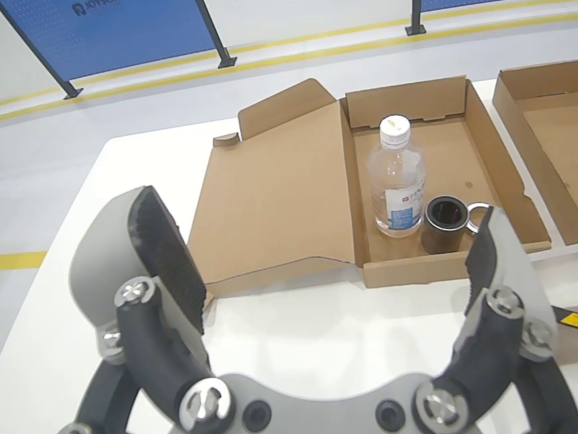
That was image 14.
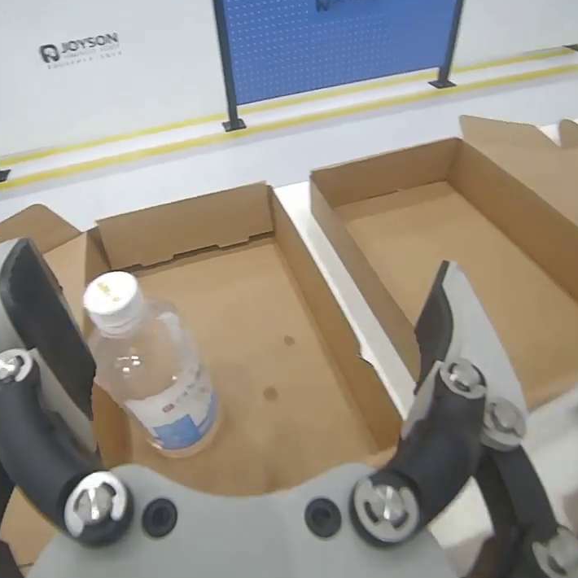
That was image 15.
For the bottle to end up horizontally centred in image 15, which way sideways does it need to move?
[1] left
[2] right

2

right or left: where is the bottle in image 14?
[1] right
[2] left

1

